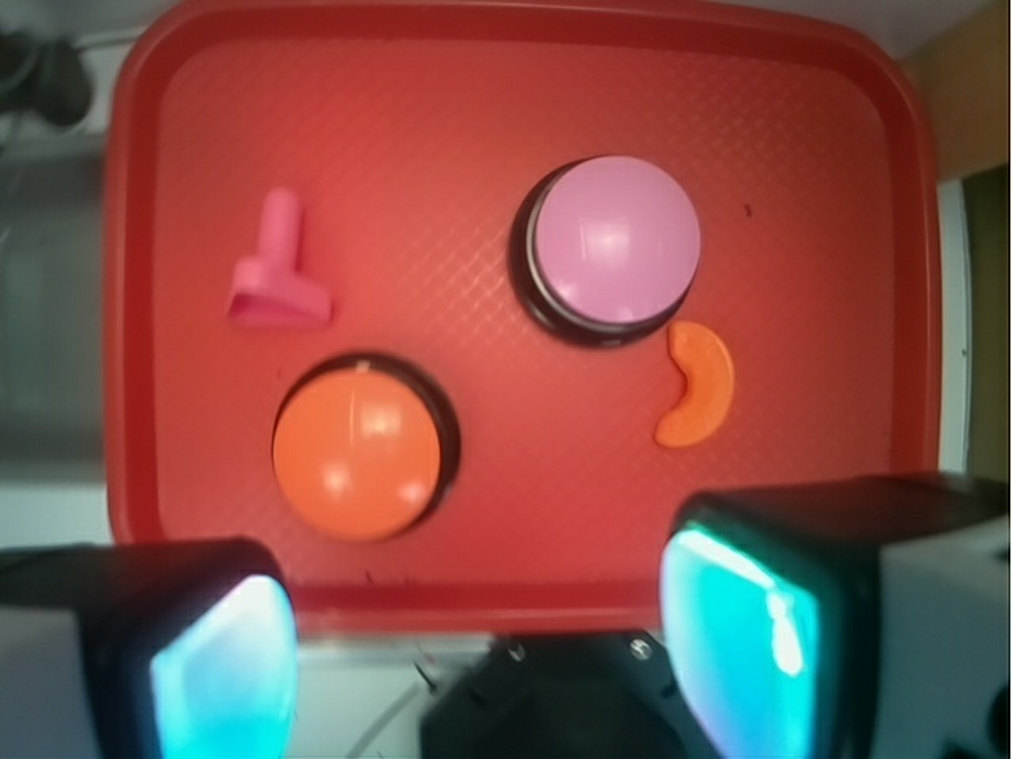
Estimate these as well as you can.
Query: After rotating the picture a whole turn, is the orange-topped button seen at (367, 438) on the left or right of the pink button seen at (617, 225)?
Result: left
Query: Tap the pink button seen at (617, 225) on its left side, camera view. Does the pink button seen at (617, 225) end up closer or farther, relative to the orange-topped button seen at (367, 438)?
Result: farther
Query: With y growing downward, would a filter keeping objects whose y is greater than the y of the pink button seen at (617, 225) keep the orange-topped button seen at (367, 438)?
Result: yes
